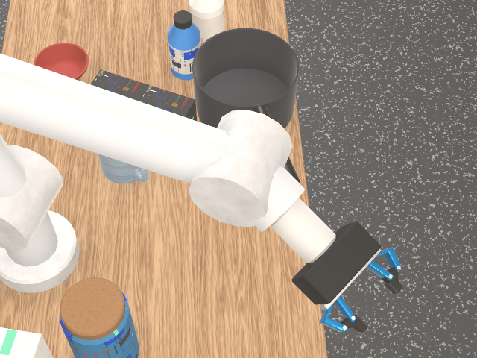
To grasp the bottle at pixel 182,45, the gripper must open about 0.05 m.
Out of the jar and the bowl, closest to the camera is the jar.
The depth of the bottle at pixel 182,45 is 1.28 m.
